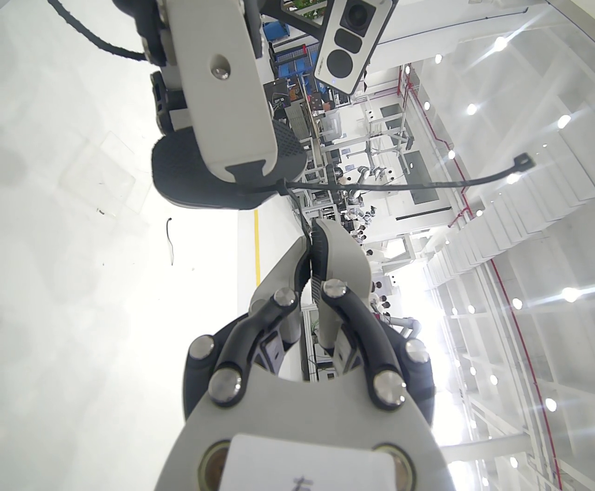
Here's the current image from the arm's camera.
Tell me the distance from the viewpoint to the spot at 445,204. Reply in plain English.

From where the picture was taken, the spot at 445,204 is about 6.22 metres away.

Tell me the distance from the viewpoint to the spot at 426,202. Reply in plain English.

From where the picture was taken, the spot at 426,202 is about 6.32 metres away.

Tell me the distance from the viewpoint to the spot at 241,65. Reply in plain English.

From where the picture was taken, the spot at 241,65 is about 0.06 metres away.

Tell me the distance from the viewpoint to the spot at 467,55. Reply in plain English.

From where the picture was taken, the spot at 467,55 is about 4.84 metres away.

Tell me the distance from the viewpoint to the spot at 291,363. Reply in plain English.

From where the picture was taken, the spot at 291,363 is about 2.67 metres away.

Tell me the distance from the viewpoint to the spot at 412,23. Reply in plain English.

From where the picture was taken, the spot at 412,23 is about 4.40 metres away.

